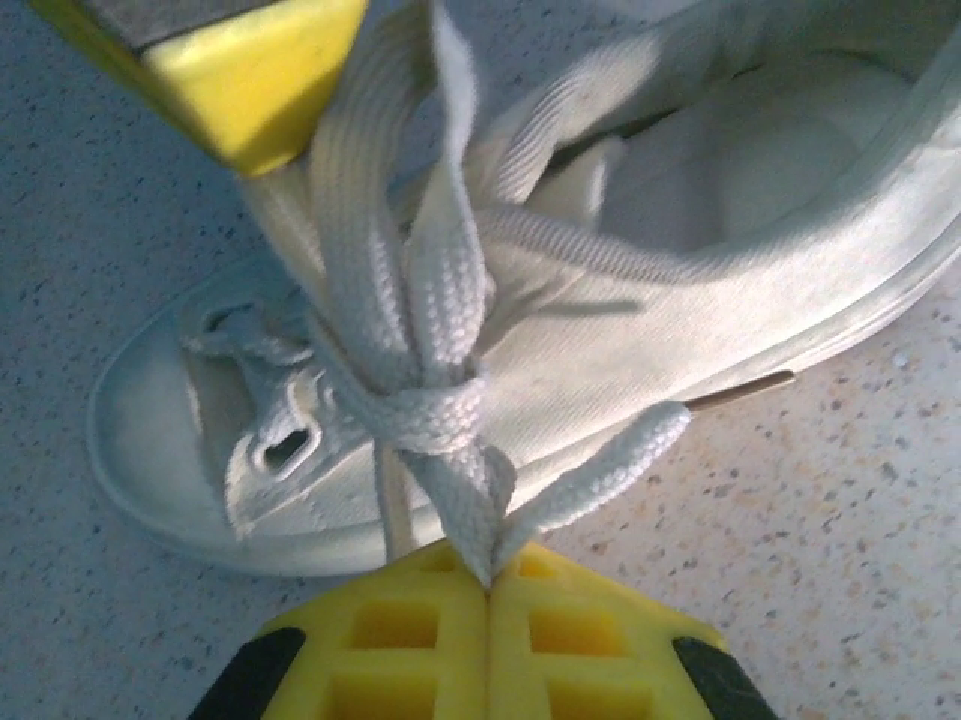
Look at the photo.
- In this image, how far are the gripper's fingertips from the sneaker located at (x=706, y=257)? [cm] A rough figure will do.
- About 6 centimeters.
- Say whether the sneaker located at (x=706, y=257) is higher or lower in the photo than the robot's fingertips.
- Higher.
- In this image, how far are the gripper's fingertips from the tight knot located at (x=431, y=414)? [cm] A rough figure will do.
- About 3 centimeters.
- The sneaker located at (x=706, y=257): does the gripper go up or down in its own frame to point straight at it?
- Up.
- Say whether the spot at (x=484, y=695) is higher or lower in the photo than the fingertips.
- Lower.
